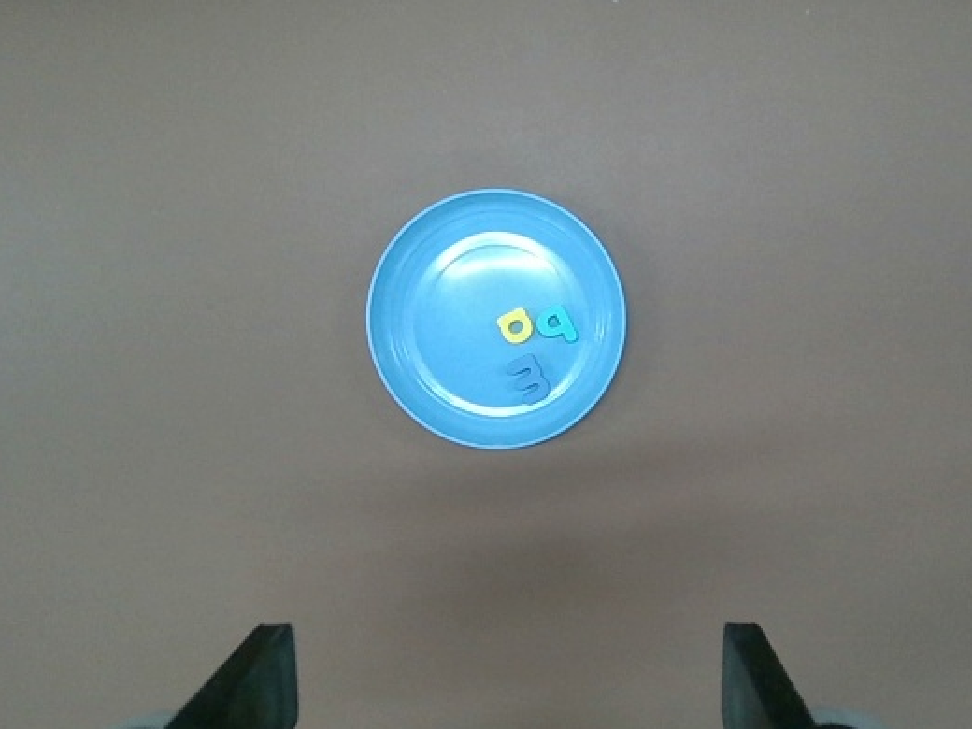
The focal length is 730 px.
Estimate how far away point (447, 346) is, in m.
0.568
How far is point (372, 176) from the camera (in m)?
0.566
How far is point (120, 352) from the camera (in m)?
0.580
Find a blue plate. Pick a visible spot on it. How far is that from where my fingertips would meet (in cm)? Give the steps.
Where the fingertips would meet: pixel (511, 641), depth ~ 16.4 cm
Blue plate: pixel (496, 316), depth ~ 56.7 cm
Ahead = object depth - fingertip depth = 56.7 - 16.4 = 40.3 cm
Right of the fingertips ~ -3.7 cm
Down from the fingertips ~ -10.1 cm
Straight-line distance = sqrt(ahead**2 + right**2 + down**2) = sqrt(40.3**2 + (-3.7)**2 + (-10.1)**2) = 41.7 cm
